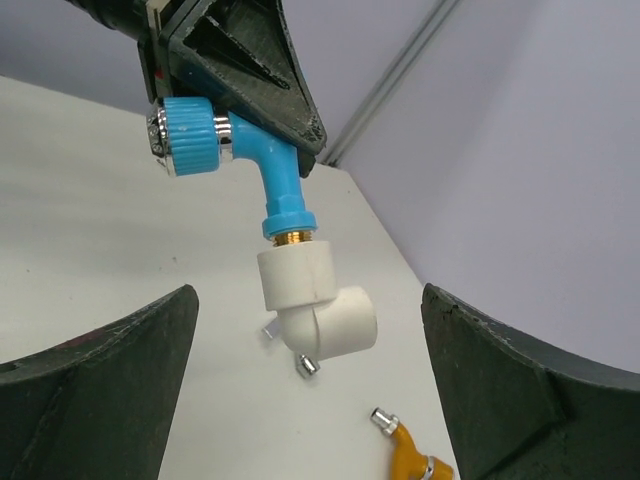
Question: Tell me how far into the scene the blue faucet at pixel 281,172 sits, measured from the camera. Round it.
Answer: About 8 in

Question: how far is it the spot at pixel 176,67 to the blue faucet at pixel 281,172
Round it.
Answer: About 3 in

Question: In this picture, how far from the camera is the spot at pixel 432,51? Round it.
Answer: About 31 in

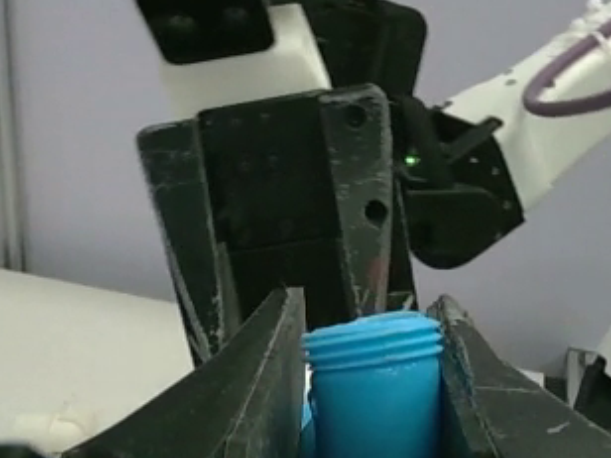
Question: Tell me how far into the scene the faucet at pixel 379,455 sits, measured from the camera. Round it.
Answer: About 4 in

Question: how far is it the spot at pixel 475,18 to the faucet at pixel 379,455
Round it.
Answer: About 30 in

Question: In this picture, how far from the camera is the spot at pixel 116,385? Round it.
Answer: About 31 in

